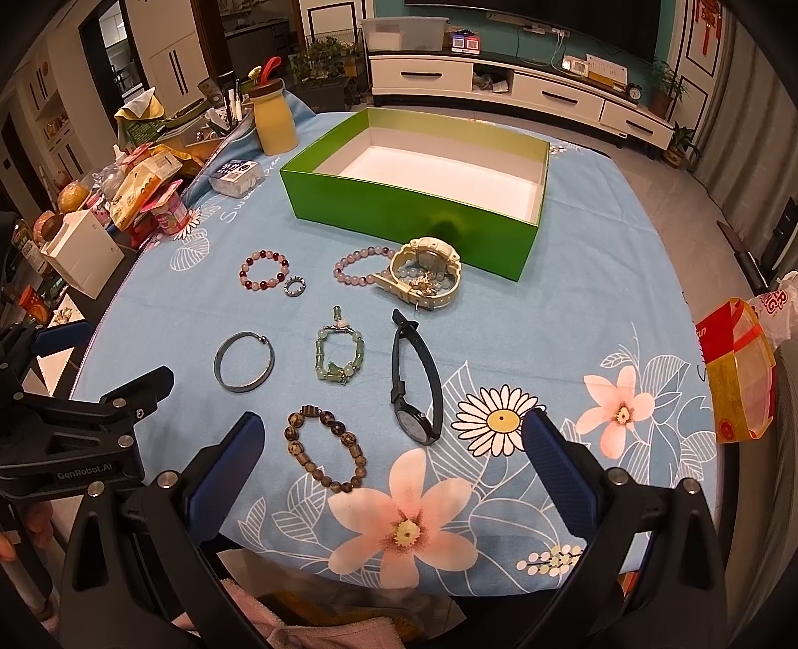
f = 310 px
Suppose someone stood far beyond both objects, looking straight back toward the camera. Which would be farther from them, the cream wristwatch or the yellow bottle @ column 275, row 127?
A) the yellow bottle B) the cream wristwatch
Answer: B
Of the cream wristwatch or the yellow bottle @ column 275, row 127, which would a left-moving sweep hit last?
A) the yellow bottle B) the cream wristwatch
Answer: A
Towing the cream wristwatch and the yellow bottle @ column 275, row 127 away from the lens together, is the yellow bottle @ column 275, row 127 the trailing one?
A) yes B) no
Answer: B
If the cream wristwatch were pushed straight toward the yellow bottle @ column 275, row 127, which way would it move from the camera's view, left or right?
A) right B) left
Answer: B
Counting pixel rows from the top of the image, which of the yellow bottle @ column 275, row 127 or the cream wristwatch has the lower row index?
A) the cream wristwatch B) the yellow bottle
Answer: B
